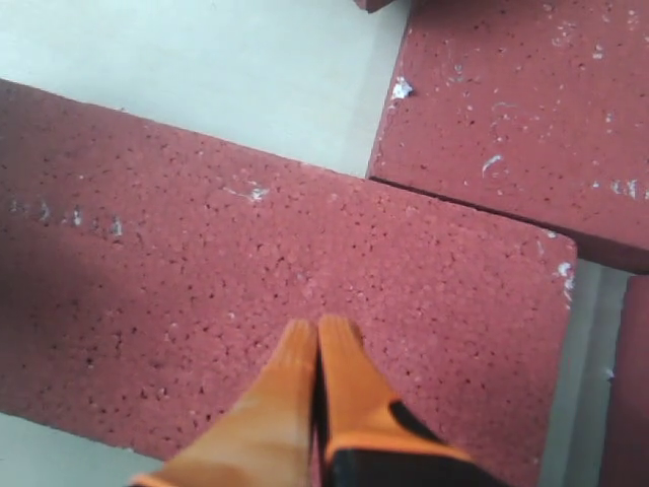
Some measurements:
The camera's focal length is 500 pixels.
(1) Is the brick located at (x=521, y=124) positioned to the left or right of the gripper in this frame?
Solution: right
(2) The brick located at (x=521, y=124): still ahead of the fingertips after they advance 5.3 cm in the direction they face?
Solution: yes
(3) Please tell me if, in the camera image, the end effector must shift up or down to be aimed at the brick located at (x=521, y=124).
Solution: up
